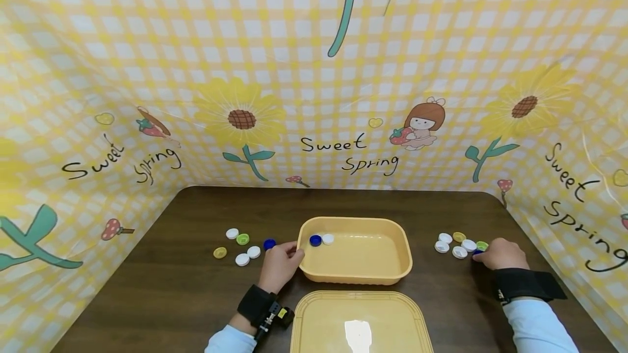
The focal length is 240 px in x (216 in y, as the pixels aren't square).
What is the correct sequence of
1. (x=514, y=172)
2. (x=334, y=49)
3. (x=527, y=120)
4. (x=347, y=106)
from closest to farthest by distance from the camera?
(x=334, y=49) → (x=347, y=106) → (x=527, y=120) → (x=514, y=172)

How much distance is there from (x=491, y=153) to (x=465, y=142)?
0.335 feet

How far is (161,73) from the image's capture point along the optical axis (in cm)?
43.8

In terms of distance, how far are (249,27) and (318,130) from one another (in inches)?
9.72

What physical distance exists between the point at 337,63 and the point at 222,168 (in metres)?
0.434

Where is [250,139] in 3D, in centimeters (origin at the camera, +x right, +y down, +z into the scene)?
(-17.1, -9.8, 56.2)

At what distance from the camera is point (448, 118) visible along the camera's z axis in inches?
21.51

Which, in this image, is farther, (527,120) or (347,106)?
(527,120)

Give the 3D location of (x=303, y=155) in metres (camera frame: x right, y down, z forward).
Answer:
(-0.052, -0.061, 0.609)

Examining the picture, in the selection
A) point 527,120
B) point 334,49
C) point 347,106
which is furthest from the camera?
point 527,120

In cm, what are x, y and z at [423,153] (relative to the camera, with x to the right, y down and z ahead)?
(26.4, -6.7, 63.1)

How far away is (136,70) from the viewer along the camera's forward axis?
0.437m

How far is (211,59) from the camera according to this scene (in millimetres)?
414

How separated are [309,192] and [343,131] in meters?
0.310

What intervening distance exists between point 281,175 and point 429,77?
456 millimetres

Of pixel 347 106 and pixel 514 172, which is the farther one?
pixel 514 172

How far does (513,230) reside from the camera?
0.634 meters

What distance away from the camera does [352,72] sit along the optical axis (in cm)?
44.8

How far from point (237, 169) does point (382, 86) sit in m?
0.449

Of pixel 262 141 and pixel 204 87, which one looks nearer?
pixel 204 87

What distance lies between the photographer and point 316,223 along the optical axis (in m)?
0.602

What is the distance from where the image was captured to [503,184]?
69.6cm

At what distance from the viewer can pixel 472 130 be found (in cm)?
57.3
